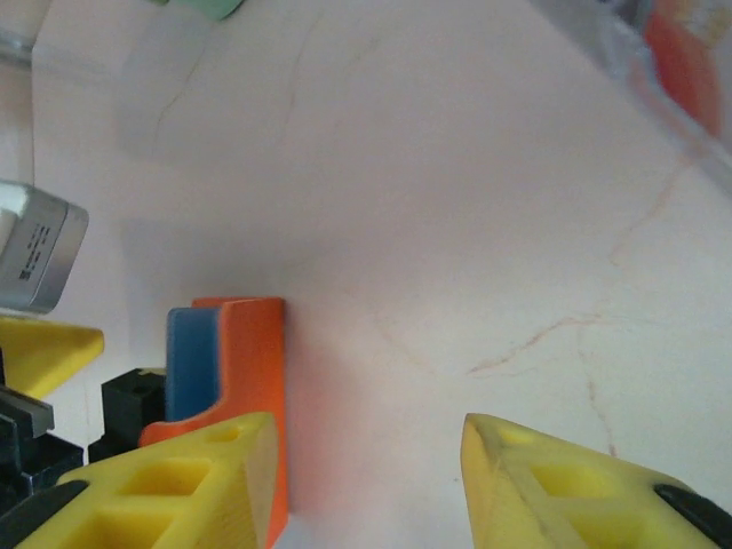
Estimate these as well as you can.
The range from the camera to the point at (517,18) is 5.3 inches.
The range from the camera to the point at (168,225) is 12.1 inches.
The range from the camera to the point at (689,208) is 4.2 inches.
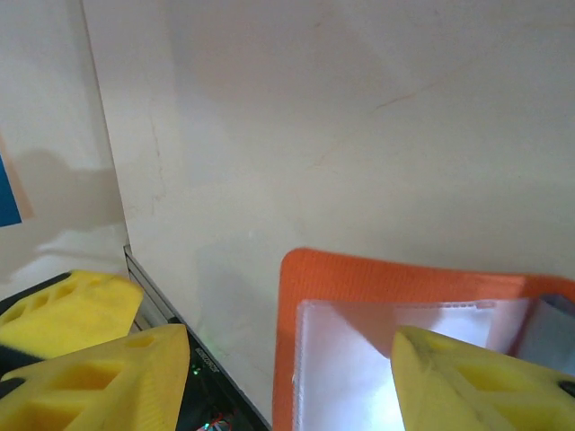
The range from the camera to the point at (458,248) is 4.6 inches.
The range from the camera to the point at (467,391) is 2.4 inches.
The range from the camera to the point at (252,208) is 8.7 inches.
